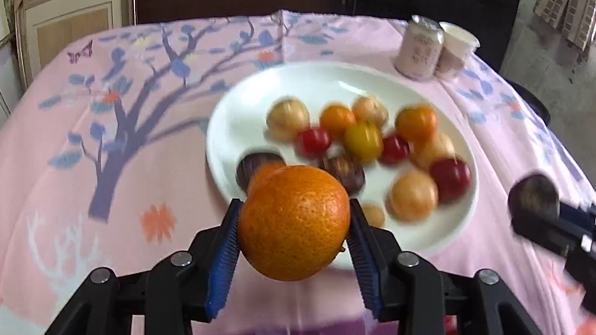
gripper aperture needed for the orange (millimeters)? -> The orange measures 40 mm across.
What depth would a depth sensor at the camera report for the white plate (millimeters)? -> Relative to the camera, the white plate sits at a depth of 226 mm.
